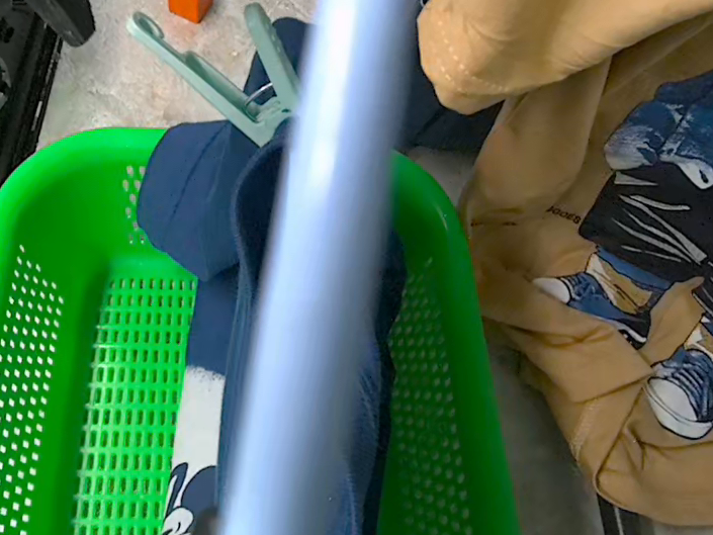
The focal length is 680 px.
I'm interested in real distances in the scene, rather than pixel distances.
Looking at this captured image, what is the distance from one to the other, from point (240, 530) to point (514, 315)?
1.345 feet

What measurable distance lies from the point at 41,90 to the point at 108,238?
6.27 inches

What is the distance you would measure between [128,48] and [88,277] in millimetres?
205

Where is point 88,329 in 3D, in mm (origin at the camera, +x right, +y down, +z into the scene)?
(-174, 37, 429)

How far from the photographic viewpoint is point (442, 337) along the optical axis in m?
0.390

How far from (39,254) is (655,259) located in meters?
0.376

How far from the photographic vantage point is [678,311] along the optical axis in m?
0.478

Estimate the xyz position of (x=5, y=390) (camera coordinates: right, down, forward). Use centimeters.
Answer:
(-18.1, 5.9, 33.8)

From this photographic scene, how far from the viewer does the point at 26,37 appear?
504 millimetres

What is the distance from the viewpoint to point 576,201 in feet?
1.475

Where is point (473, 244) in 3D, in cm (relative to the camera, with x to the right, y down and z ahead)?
(7.2, -1.7, 45.9)

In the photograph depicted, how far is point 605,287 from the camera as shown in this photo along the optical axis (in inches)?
18.78

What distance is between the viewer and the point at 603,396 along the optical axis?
0.448 m

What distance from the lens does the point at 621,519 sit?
45.9 centimetres

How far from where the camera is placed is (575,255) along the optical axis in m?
0.479

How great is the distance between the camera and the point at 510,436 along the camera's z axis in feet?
1.542

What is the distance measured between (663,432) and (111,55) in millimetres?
466

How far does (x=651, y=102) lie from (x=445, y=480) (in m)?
0.208
